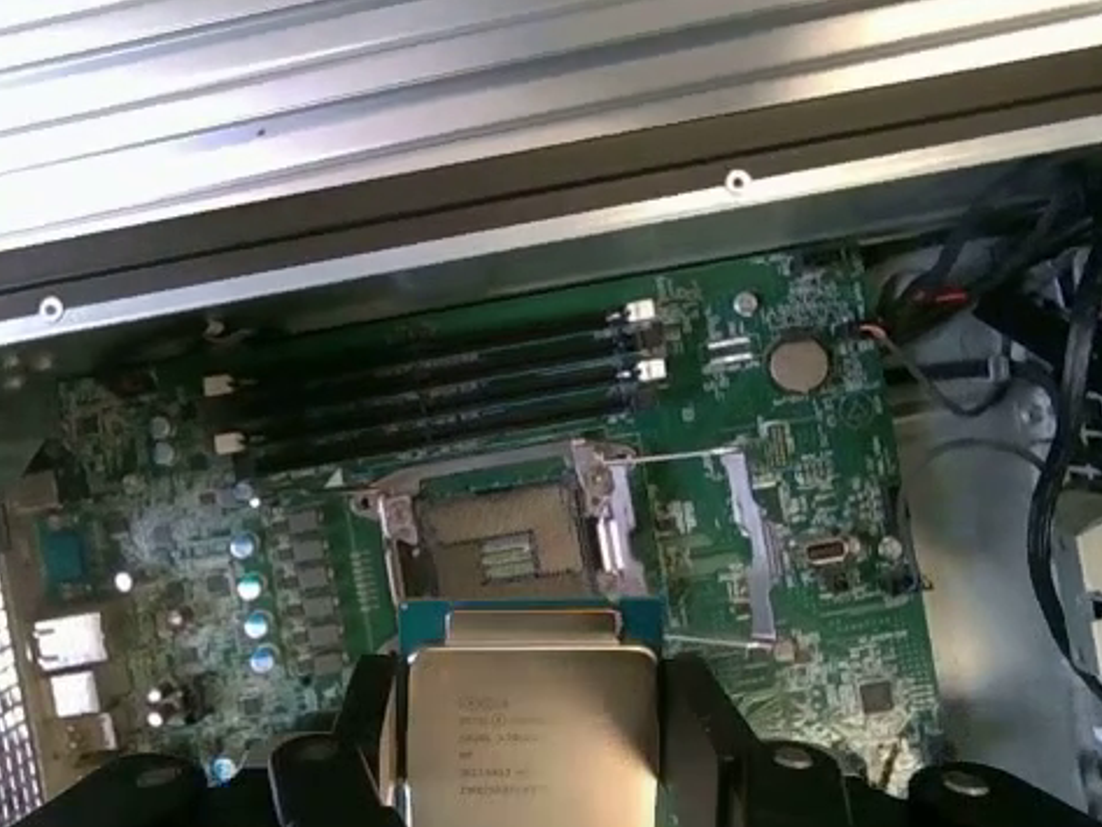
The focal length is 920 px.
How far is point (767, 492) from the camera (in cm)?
32.5
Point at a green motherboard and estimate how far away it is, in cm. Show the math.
Position in the image: (217, 467)
Endpoints: (129, 621), (900, 512)
Size in pixels = sqrt((900 - 129)^2 + (621 - 512)^2) = 779 px
Physical size ≈ 27.9 cm
Distance = focal length * physical size / size in pixels = 920 * 27.9 / 779 = 32.9 cm
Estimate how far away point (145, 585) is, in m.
0.335
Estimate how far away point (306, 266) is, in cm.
17.8
